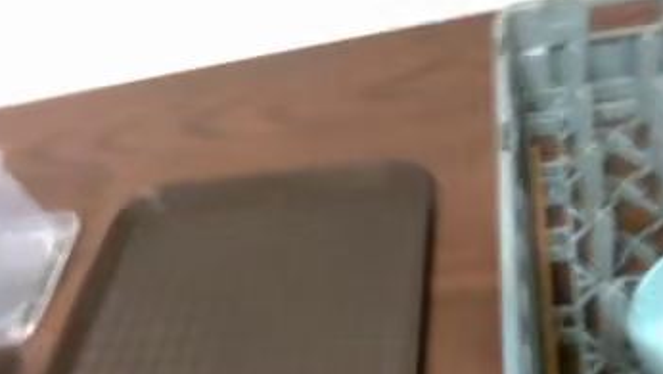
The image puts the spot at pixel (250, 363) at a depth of 468mm.
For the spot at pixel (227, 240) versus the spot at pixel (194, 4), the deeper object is the spot at pixel (194, 4).
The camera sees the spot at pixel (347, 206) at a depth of 543mm.
